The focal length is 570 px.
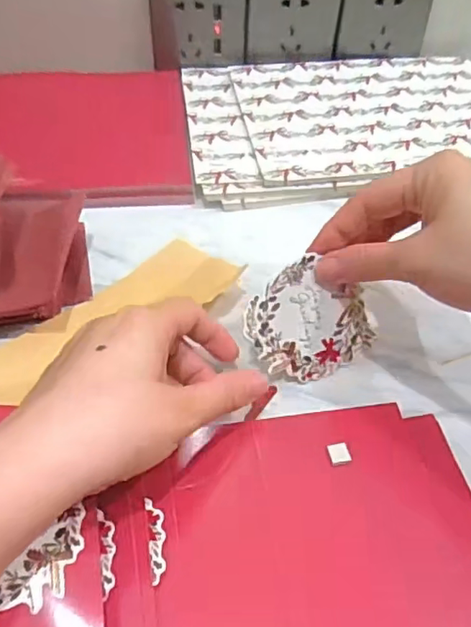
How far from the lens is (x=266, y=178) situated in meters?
0.435

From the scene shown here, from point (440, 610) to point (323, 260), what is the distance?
185mm

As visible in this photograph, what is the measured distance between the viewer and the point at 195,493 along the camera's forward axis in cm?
28.9

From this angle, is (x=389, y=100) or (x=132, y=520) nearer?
(x=132, y=520)

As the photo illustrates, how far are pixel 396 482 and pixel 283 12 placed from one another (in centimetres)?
42.7

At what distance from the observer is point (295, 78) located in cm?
53.1

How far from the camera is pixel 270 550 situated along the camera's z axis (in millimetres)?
275

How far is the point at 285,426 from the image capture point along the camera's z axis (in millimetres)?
317

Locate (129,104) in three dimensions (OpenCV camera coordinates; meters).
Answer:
(-0.105, -0.207, 0.572)

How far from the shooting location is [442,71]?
547 mm

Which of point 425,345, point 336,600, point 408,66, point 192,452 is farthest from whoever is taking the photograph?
point 408,66

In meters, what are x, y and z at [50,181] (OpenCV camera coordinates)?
(-0.177, -0.127, 0.553)

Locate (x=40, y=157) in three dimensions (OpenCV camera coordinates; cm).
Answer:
(-18.3, -14.6, 54.1)

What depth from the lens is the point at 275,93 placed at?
513 millimetres

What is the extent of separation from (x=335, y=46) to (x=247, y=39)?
0.085 m

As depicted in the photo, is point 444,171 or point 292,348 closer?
point 444,171

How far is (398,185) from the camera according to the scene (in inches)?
11.66

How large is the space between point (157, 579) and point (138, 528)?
2.5 centimetres

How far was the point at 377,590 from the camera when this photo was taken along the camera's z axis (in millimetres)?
263

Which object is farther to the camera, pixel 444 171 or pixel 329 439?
pixel 329 439

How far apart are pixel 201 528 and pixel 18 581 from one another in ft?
0.280

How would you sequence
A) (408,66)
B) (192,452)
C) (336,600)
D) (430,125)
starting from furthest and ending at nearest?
(408,66)
(430,125)
(192,452)
(336,600)

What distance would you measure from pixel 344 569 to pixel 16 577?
0.486 ft
